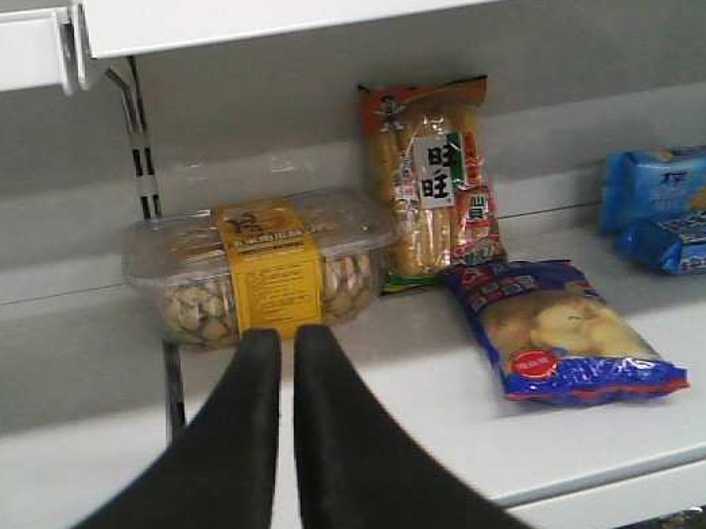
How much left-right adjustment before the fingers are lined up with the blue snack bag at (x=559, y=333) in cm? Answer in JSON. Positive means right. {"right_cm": 20.4}
